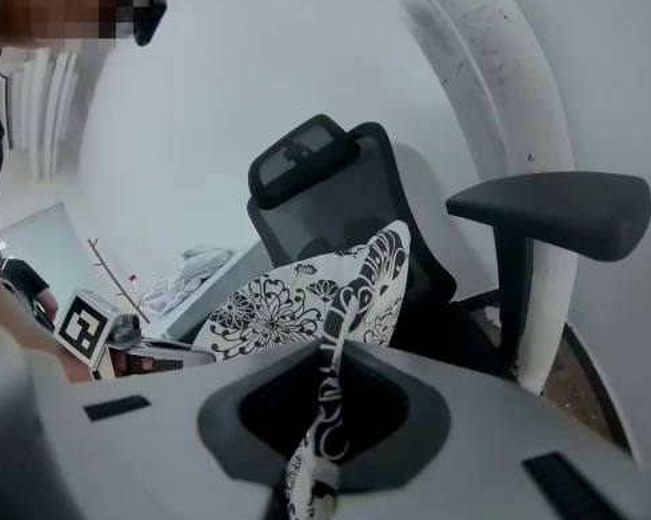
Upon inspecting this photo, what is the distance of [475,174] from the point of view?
1.685 ft

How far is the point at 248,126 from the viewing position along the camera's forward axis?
0.643 m

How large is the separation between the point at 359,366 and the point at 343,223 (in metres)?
0.444

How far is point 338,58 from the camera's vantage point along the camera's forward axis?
45.6 cm

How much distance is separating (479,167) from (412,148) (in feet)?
0.740

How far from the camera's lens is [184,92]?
0.626 metres

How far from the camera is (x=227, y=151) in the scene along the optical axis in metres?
0.711

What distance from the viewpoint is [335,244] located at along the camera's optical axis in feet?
1.719

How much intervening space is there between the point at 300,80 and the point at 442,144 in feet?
1.691

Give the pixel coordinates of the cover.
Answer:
(312, 468)

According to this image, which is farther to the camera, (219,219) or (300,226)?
(219,219)

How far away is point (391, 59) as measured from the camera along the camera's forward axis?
41.7 centimetres

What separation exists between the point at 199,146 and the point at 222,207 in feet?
0.982

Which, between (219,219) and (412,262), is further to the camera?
(219,219)

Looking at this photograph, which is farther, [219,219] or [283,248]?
[219,219]

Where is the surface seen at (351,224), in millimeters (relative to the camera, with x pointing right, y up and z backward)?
(66, 89, -499)

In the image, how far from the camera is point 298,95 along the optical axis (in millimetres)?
549

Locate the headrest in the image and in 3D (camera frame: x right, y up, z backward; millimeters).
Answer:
[299, 164], at (-72, 254, -500)

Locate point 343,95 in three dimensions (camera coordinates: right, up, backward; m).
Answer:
(0.053, 0.523, -0.517)
